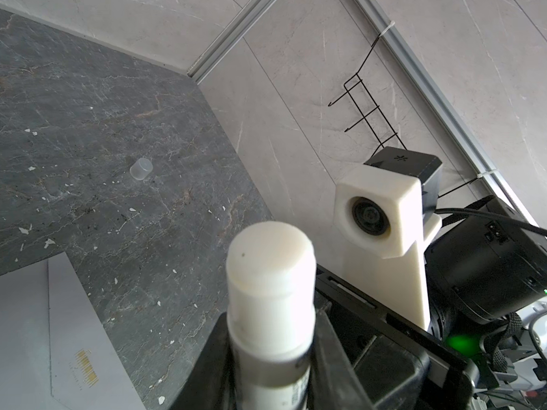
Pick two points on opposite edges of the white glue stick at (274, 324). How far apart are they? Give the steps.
True span ≈ 2.2 cm
Edge pixels: (227, 324), (314, 324)
Apparent span = 314 − 227 = 87 px
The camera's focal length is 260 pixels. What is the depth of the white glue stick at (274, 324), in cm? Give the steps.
Depth = focal length × true span / apparent span = 260 × 2.2 / 87 = 6.6 cm
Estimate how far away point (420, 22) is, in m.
0.603
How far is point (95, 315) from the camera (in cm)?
28.4
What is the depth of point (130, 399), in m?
0.271
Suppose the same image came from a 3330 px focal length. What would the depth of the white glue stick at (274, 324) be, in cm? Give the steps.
Depth = focal length × true span / apparent span = 3330 × 2.2 / 87 = 84.2 cm
